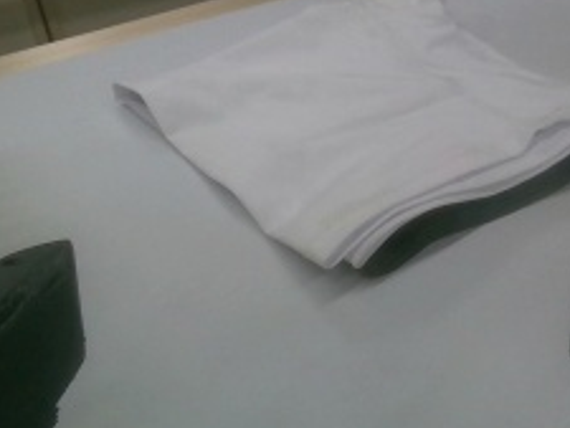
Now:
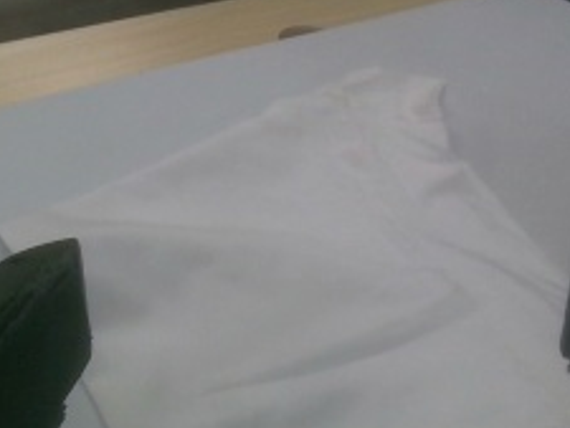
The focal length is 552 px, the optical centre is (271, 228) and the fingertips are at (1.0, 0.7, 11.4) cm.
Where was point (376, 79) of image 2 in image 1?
out of view
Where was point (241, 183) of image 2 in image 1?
[287, 52]
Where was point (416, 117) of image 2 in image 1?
[419, 4]
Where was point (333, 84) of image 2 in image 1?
out of view
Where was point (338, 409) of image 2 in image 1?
[360, 143]
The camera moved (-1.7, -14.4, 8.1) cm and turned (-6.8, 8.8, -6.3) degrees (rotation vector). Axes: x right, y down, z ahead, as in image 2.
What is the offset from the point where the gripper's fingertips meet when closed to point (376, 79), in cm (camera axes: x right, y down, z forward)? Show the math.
Match in image 1: out of view, so can't triangulate
Depth by eye: about 34.6 cm
Right of the camera = (x - centre x) * depth / focal length = (376 - 271) * 34.6 / 552 = 6.6 cm
Down from the camera = (y - centre y) * depth / focal length = (79 - 228) * 34.6 / 552 = -9.3 cm
Offset = (right, down, depth) - fingertips = (6.6, -9.3, 34.6) - (1.0, 0.7, 11.4) = (5.6, -10.0, 23.2) cm
Between the fingers? no
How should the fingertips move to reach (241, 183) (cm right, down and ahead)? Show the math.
Match in image 1: (287, 52)
Lens distortion: small
Without the rotation = (287, 52) rotated by (6.8, -8.8, 6.3) degrees = (225, -26)
Shift in y = -26 - 183 = -209 px
Pixels from centre = -26 - 228 = -254 px
Depth = (focal length * move down - pixels from centre * move ahead) / shift = (552 * (-14.4) - (-254) * 8.1) / (-209) = (-7948.8 - (-2057.4)) / (-209) = -5891.4 / (-209) = 28.2 cm
Right of the camera = (x - centre x) * depth / focal length = (241 - 271) * 28.2 / 552 = -1.5 cm
Down from the camera = (y - centre y) * depth / focal length = (183 - 228) * 28.2 / 552 = -2.3 cm
Offset = (right, down, depth) - fingertips = (-1.5, -2.3, 28.2) - (1.0, 0.7, 11.4) = (-2.5, -3.0, 16.8) cm
Between the fingers? no
